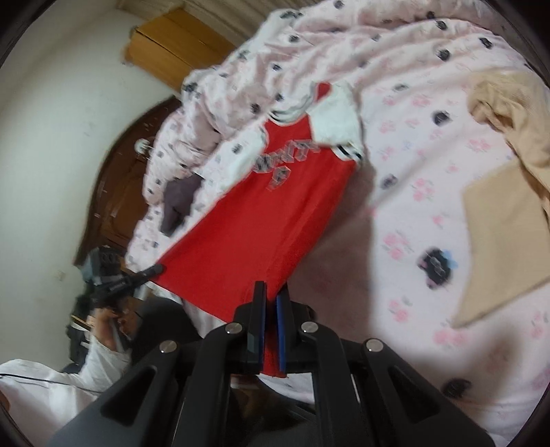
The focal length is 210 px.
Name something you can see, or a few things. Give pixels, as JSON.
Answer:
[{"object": "rumpled duvet", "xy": [309, 44]}, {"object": "beige garment", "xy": [509, 192]}]

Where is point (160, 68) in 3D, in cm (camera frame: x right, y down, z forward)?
(-104.3, -153.6, 135.5)

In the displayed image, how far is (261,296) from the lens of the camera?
104mm

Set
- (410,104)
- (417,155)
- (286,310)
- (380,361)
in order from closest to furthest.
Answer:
(380,361) → (286,310) → (417,155) → (410,104)

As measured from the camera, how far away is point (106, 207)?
1.29m

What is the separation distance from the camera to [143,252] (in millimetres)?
831

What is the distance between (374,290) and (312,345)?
0.13m

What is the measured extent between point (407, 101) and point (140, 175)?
5.920 feet

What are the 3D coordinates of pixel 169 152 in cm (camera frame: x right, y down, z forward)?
(-46.9, -37.0, 86.5)

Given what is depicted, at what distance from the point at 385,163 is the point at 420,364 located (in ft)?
0.71

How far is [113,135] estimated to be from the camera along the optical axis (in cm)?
133.1

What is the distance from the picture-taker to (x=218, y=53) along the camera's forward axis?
148.1cm

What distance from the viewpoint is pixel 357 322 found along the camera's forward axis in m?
0.17

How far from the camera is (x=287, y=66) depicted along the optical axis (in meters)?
0.42

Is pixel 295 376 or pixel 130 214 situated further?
pixel 130 214

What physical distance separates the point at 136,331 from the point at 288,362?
1.441ft

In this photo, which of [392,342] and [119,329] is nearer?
[392,342]

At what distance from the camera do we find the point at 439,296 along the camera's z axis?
4.78 inches
